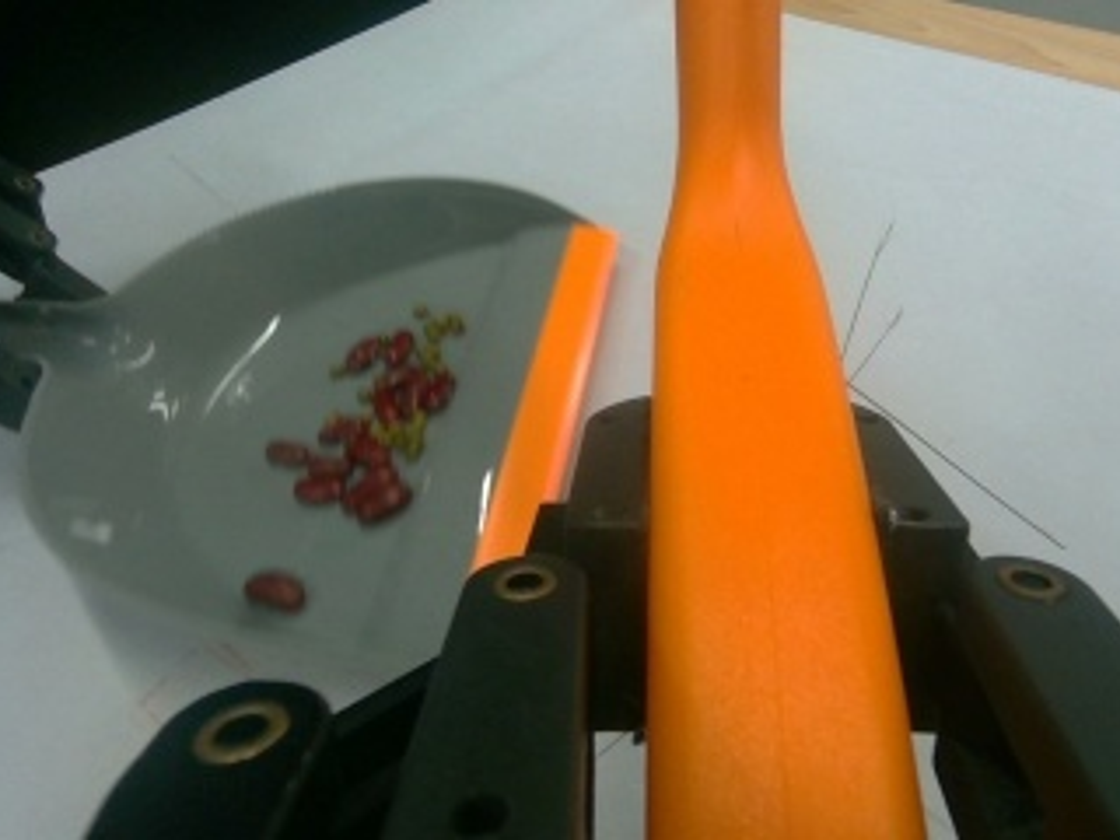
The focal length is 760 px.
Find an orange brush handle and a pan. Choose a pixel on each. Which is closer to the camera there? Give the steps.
Orange brush handle: at (782, 747), depth ≈ 6.4 cm
Pan: at (187, 358), depth ≈ 26.4 cm
Comparison: 6.4 < 26.4
Closer: orange brush handle
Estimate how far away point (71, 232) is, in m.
0.358
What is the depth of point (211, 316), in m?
0.267
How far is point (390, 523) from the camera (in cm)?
22.5
